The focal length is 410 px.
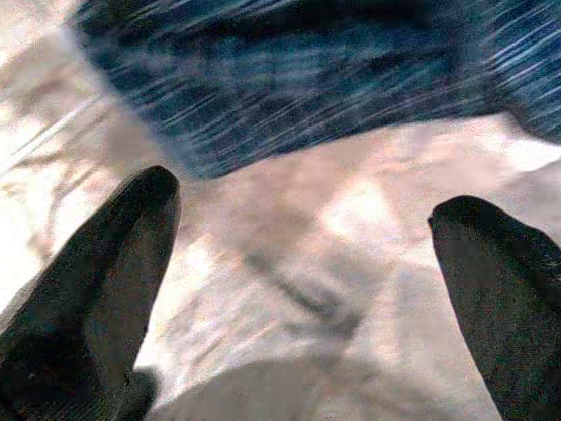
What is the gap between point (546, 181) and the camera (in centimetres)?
83.5

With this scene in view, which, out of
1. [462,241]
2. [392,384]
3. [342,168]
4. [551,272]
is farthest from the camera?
[342,168]

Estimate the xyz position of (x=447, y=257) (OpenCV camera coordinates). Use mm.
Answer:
(40, 11, 101)

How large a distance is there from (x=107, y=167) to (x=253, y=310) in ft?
1.59

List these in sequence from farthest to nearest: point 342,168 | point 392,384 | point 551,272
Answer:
1. point 342,168
2. point 392,384
3. point 551,272

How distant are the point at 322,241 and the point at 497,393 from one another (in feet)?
2.33

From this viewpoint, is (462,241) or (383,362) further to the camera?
(383,362)

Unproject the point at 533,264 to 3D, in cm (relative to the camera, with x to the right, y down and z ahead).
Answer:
(4.3, 0.9, 7.0)

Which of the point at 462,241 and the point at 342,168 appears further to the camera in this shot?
the point at 342,168

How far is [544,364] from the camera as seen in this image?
0.07 meters

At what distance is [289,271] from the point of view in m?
0.76

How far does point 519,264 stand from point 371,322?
2.202 ft

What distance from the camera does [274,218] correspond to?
32.40 inches

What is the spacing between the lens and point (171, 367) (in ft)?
2.29

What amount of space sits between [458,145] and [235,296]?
1.857ft

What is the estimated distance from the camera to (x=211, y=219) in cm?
83.3

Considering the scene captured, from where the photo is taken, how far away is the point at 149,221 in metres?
0.08

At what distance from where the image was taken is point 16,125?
1.04m

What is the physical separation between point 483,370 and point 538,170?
2.983 ft

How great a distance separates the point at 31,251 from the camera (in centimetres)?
84.0

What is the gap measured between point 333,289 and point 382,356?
5.32 inches

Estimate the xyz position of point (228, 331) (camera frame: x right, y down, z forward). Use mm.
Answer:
(-90, 210, 718)

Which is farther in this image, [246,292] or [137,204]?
[246,292]
